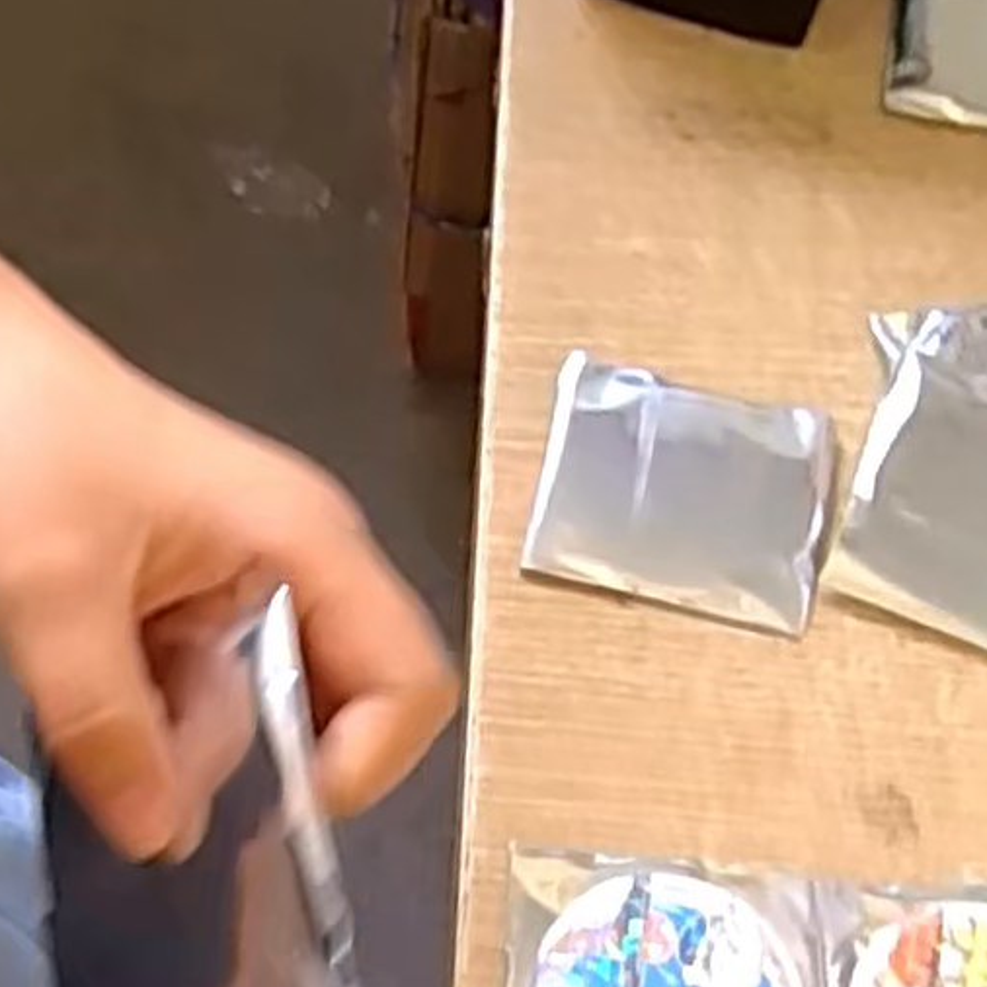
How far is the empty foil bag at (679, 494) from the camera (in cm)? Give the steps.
Endpoints: (542, 460), (825, 531)
Physical size ≈ 8.2 cm
Size in pixels = √((825 - 542)² + (531 - 460)²) = 292 px
Focal length ≈ 1370 px
Depth = focal length · physical size / size in pixels = 1370 · 8.2 / 292 = 38.5 cm
